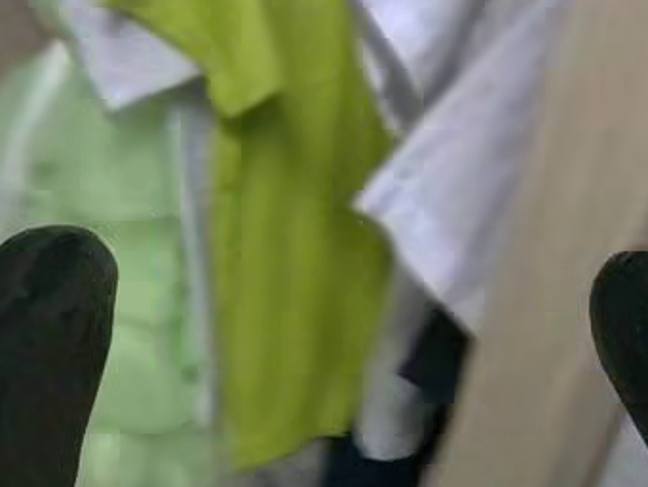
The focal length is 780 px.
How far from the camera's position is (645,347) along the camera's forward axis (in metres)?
0.094

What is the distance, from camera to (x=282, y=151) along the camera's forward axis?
49.0 cm

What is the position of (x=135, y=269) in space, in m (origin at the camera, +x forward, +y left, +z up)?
(0.557, 0.136, -0.019)

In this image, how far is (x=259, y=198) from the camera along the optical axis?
506mm

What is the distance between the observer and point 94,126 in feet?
1.729

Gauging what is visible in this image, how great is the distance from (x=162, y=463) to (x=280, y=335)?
0.502ft

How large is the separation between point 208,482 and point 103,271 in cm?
58.3

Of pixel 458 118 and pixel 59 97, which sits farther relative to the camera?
pixel 59 97

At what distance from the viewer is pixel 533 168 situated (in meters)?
0.271

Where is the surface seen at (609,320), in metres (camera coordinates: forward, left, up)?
(0.102, -0.037, -0.010)

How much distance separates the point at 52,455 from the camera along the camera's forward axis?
0.080 metres

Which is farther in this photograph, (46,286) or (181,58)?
(181,58)

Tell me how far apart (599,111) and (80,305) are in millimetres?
203

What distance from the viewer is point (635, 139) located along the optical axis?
24.3 centimetres

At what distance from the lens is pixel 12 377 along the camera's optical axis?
0.068 metres

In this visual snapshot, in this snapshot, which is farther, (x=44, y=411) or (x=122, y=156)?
(x=122, y=156)

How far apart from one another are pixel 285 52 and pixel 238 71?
3.5cm

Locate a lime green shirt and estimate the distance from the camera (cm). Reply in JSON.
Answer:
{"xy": [253, 88], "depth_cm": 44.0}

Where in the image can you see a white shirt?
(483,69)
